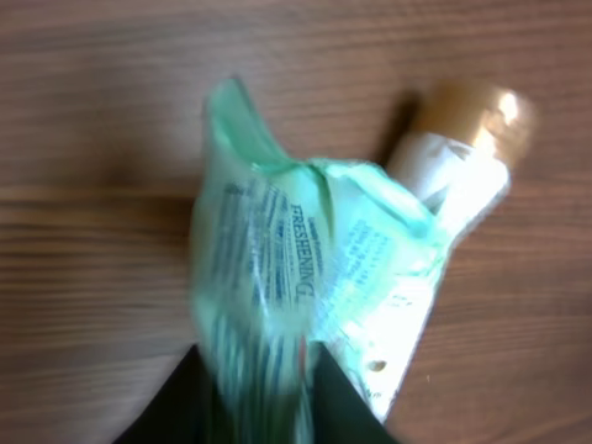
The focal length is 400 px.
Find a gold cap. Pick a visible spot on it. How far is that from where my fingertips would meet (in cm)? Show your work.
Where the fingertips would meet: at (247, 365), depth ≈ 9.5 cm
Gold cap: at (475, 111), depth ≈ 16.4 cm
Ahead = object depth − fingertip depth = 16.4 − 9.5 = 6.9 cm
Right of the fingertips ≈ 9.3 cm
Down from the fingertips ≈ -8.0 cm
Total distance = √(ahead² + right² + down²) = √(6.9² + 9.3² + (-8.0)²) = 14.1 cm
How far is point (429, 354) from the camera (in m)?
0.228
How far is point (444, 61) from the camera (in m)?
0.198
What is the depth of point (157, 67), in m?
0.167
